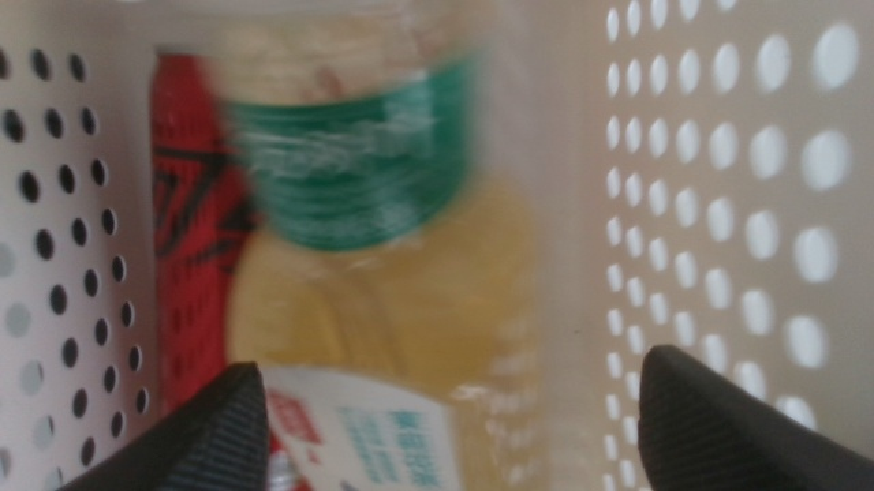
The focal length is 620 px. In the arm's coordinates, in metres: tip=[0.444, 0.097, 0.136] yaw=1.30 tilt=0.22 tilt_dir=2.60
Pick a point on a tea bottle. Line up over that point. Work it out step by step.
Tea bottle: pixel (396, 259)
Going straight down, the gripper lands at: (437, 309)
Offset right in the picture ≈ -0.012 m
Offset up in the picture ≈ 0.016 m
Picture right, in the arm's axes = (cos(yaw), sin(yaw)) = (cos(1.30), sin(1.30)) = (0.267, 0.964)
Picture up, in the arm's axes = (-sin(yaw), cos(yaw)) = (-0.964, 0.267)
Move = offset right × picture right + offset up × picture up = -0.012 × (0.267, 0.964) + 0.016 × (-0.964, 0.267) = (-0.019, -0.007) m
New position = tip + move = (0.444, 0.097) + (-0.019, -0.007) = (0.425, 0.090) m
Length of the move = √((-0.019)² + (-0.007)²) = 0.02025 m
Lined up already (within 0.02 m)? 0.02025 ≥ 0.02, so no
